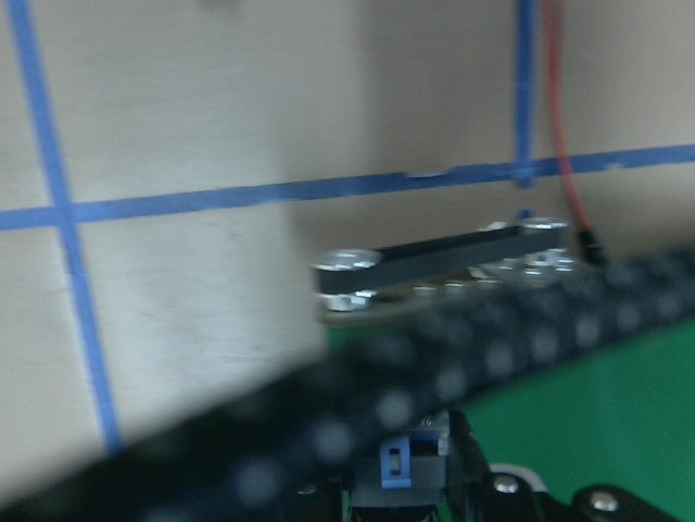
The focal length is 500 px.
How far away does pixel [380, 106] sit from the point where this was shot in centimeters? 25.5 cm
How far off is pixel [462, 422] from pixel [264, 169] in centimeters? 16.3 cm
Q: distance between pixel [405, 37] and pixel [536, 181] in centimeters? 10.3 cm
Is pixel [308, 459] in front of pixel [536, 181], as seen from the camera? yep
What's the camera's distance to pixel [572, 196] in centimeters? 27.8 cm
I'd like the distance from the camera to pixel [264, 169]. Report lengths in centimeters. 25.7 cm
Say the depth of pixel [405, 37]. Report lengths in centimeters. 24.8 cm
